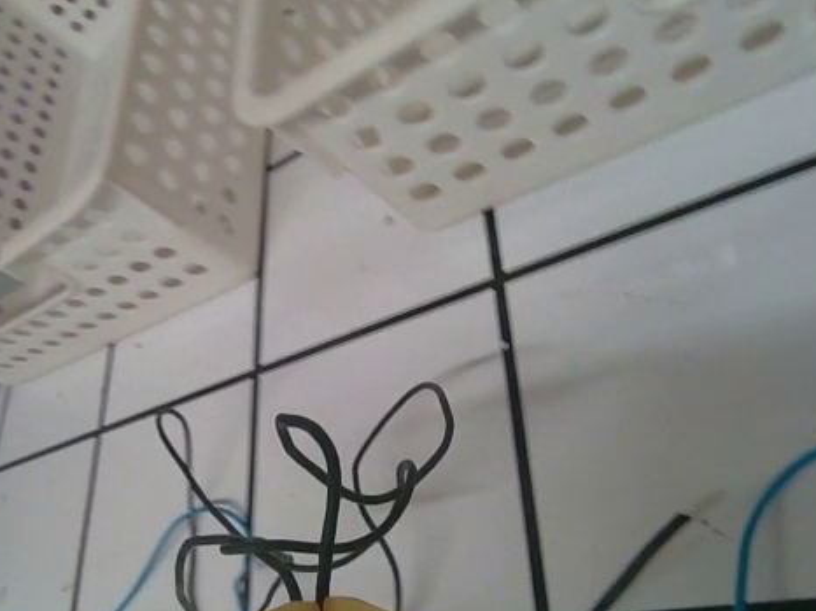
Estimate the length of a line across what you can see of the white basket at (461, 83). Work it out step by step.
Actual size: about 13.5 cm
Edges: (235, 91), (760, 91)
Size in pixels = 760 - 235 = 525 px
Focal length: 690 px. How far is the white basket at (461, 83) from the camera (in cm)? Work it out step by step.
Depth = focal length * actual size / size in pixels = 690 * 13.5 / 525 = 17.7 cm
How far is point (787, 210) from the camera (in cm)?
16.3
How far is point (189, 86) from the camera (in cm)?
27.1
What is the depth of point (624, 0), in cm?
14.6
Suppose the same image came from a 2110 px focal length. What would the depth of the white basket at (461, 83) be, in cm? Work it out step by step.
Depth = focal length * actual size / size in pixels = 2110 * 13.5 / 525 = 54.3 cm
